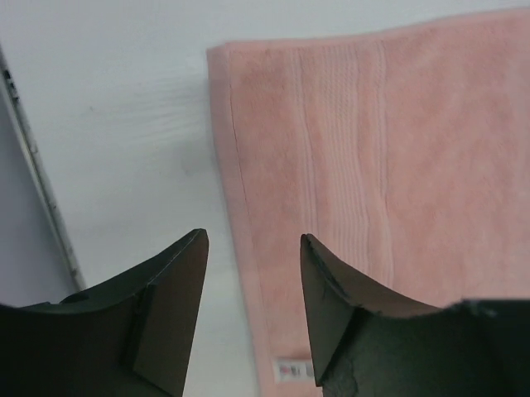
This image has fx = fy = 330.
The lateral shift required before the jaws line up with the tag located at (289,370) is 0.030 metres right.
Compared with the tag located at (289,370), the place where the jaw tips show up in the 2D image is higher.
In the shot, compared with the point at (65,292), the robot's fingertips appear higher.
